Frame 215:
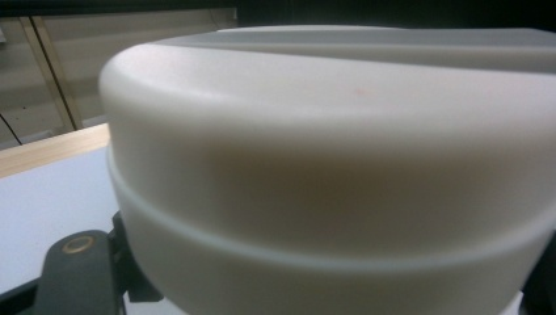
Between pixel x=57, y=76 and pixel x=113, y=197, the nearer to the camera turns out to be pixel x=113, y=197.
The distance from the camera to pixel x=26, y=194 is 8.6 in.
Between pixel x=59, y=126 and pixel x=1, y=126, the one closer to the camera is pixel x=1, y=126.
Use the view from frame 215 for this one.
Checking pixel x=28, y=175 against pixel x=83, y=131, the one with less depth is pixel x=28, y=175.
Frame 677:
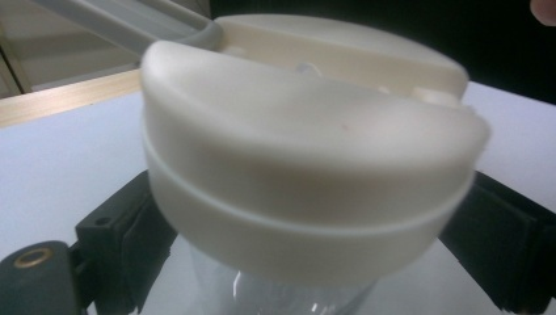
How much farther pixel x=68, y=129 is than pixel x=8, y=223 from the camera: 2.8 in.
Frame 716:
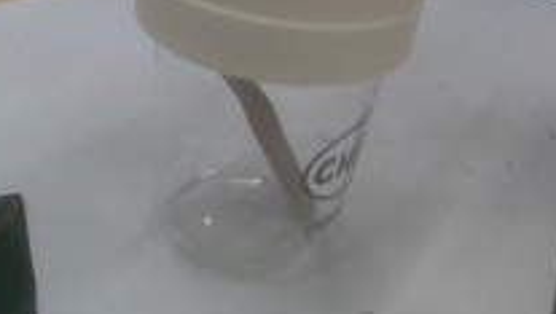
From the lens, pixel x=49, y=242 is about 8.2 in away.
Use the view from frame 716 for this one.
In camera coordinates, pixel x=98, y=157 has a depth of 9.9 in.
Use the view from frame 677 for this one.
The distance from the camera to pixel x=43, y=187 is 7.1 in.
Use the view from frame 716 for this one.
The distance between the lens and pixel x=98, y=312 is 7.3 in.
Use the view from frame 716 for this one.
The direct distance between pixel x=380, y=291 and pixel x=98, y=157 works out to 5.2 in.
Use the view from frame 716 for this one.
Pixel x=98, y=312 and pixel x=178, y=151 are 2.4 in apart.
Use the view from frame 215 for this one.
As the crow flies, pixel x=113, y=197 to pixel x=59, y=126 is 50.5 in.
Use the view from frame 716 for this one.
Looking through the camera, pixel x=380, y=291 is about 8.4 in away.
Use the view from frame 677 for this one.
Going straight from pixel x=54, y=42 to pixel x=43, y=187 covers 50.8 in.
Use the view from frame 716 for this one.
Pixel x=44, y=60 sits 12.3 in from the camera.
